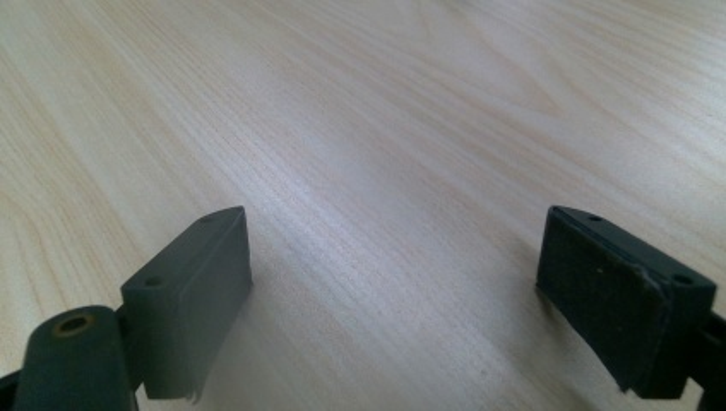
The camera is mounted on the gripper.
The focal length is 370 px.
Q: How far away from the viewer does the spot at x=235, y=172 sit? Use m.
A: 0.123 metres
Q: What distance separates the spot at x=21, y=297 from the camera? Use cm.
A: 10.4 centimetres
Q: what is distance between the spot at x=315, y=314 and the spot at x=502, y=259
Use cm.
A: 5.6 centimetres
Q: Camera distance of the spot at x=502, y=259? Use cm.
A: 10.9 centimetres
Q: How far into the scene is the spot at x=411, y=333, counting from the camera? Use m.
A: 0.099 metres
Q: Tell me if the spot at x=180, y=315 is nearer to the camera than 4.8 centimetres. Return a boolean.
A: false
